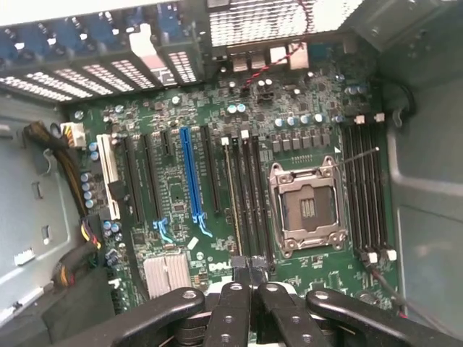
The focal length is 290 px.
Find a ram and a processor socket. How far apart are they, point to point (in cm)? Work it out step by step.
Ram: at (233, 191), depth: about 29.7 cm
Processor socket: at (307, 206), depth: about 30.2 cm
Gap across the image: about 8.1 cm
Depth gap = 30.2 - 29.7 = 0.5 cm
Total distance = sqrt(gap across the image^2 + depth gap^2) = sqrt(8.1^2 + 0.5^2) = 8.1 cm
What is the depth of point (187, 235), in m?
0.30
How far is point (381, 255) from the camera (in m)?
0.29
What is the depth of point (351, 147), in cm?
30.0
